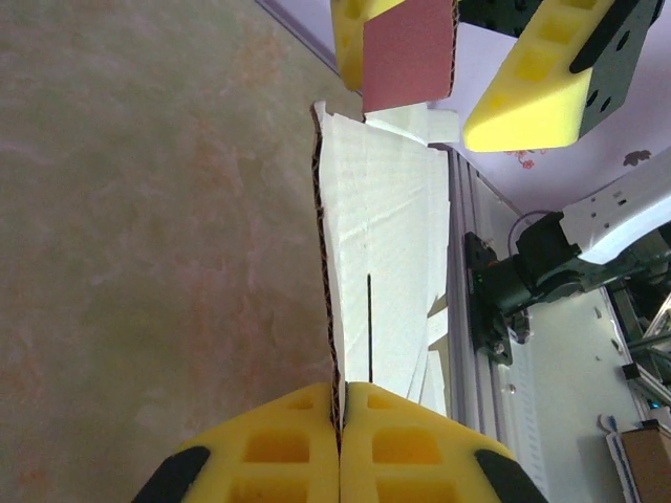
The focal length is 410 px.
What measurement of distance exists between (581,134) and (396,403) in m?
0.123

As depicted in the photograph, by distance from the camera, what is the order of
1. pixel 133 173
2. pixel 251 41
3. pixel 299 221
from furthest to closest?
pixel 251 41 → pixel 299 221 → pixel 133 173

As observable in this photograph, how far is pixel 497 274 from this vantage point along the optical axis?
0.539m

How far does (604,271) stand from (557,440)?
0.757 ft

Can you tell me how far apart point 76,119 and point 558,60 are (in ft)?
1.009

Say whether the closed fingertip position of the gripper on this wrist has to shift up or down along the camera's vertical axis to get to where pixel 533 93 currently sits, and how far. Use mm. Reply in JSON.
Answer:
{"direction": "up", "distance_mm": 79}

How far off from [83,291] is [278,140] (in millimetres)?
255

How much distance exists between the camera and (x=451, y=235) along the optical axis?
0.600 meters

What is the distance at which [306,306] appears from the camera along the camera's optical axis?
1.168 ft

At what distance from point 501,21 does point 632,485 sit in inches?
26.69

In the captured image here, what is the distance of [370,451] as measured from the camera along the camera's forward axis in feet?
0.207

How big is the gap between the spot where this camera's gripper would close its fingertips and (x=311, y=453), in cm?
3.3

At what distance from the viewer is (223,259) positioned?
1.054 feet

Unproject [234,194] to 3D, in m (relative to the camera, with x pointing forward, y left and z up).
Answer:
(0.360, 0.088, 0.050)

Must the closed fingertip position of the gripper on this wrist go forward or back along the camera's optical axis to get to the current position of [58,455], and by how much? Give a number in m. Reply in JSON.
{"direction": "forward", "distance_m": 0.107}

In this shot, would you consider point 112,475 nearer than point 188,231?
Yes

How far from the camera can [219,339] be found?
0.287 meters

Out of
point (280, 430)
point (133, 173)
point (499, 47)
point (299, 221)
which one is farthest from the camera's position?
point (499, 47)

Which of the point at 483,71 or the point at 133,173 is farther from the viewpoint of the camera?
the point at 483,71

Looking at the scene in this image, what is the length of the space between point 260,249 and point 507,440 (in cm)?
34.8

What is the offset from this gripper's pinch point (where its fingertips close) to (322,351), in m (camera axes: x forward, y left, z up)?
(0.249, 0.012, -0.054)

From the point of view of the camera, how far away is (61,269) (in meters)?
0.242

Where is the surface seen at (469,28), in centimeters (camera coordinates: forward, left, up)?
(62.4, -20.4, 34.0)

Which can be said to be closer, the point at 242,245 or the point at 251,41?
the point at 242,245

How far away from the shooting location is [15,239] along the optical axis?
233 mm

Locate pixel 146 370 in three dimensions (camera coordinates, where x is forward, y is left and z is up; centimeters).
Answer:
(24.7, 11.4, -7.2)

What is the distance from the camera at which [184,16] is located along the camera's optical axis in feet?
1.413
